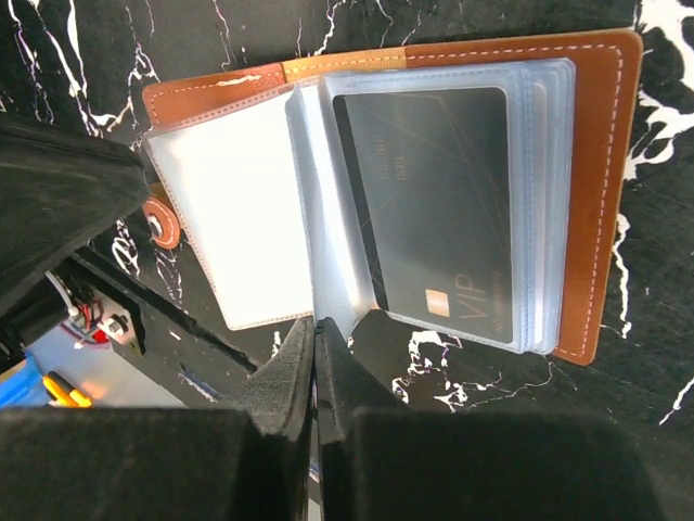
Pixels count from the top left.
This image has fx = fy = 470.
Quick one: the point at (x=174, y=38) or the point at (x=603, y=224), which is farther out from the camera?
Between the point at (x=603, y=224) and the point at (x=174, y=38), the greater distance from the camera belongs to the point at (x=174, y=38).
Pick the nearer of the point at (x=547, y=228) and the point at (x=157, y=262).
When the point at (x=547, y=228) and the point at (x=157, y=262) are compared by distance to the camera, the closer is the point at (x=547, y=228).
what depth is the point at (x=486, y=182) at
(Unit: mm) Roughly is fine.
Relative to the camera, the point at (x=486, y=182) sits at a depth of 138 millimetres.
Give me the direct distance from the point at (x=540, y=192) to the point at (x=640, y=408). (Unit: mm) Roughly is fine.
The segment joining the point at (x=540, y=192) and the point at (x=640, y=408) has a length of 92 millimetres.
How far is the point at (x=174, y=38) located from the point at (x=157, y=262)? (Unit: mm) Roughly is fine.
Taking depth into account, the point at (x=174, y=38) and the point at (x=157, y=262) are 157 millimetres apart.
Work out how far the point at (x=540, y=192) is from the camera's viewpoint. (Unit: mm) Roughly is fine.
The camera sees the point at (x=540, y=192) at a depth of 132 millimetres.
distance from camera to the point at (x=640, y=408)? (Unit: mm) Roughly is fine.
Relative to the camera, the point at (x=640, y=408) sits at a depth of 167 millimetres.
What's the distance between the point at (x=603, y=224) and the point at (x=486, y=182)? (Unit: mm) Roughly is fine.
The 3D distance between the point at (x=603, y=224) and the point at (x=486, y=182) comes to 34 millimetres.
